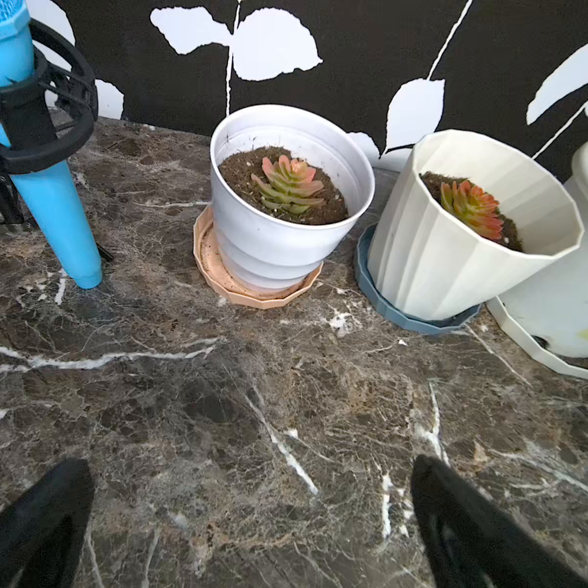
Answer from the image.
[request] If we only count the gripper's forward direction, how far is the pink-green succulent @ (289, 176) from the fingertips?
[reply] The pink-green succulent @ (289, 176): 21.6cm.
[request] Would the gripper have to move left or right to meet the pink-green succulent @ (289, 176)?
[reply] Should be right.
